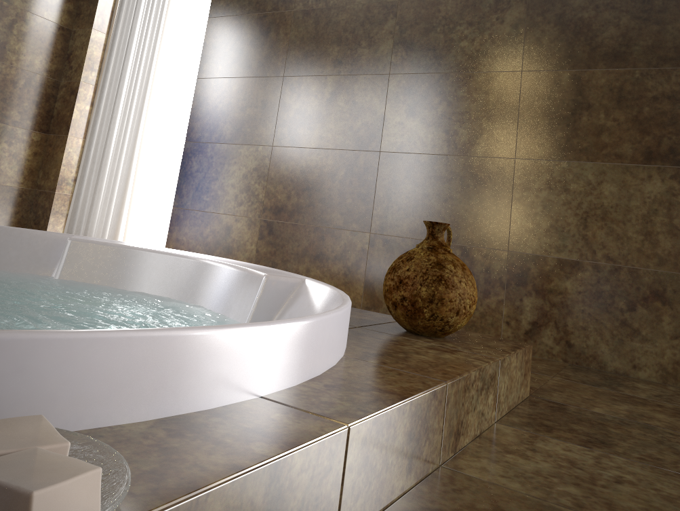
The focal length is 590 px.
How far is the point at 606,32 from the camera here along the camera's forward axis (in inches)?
82.9

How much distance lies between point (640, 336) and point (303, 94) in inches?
67.6

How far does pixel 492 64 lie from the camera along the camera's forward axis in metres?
2.32

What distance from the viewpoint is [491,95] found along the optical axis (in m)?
2.32

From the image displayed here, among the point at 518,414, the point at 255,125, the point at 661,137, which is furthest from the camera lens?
the point at 255,125

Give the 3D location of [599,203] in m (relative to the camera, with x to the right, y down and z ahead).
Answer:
(0.94, -0.19, 2.13)

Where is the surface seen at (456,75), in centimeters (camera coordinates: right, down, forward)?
(50, -75, 239)

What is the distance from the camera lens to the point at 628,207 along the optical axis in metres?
2.08

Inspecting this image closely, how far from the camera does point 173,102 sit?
3.94 m

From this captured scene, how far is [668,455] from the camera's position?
1243mm

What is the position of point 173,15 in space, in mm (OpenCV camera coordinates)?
(-1174, -1658, 3866)

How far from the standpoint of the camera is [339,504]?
719 mm

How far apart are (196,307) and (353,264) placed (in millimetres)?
969

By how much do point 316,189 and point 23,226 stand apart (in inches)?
83.2

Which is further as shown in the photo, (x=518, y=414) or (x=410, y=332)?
(x=410, y=332)

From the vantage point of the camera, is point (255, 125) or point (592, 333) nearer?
point (592, 333)

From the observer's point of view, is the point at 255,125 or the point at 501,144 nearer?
the point at 501,144

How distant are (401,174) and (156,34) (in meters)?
1.77

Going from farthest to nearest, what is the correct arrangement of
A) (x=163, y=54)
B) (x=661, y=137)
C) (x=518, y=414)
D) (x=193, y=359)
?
(x=163, y=54)
(x=661, y=137)
(x=518, y=414)
(x=193, y=359)

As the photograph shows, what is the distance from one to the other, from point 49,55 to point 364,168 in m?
2.38

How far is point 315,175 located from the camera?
2.71m

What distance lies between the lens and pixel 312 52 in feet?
9.01

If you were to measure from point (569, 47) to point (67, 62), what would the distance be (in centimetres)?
312
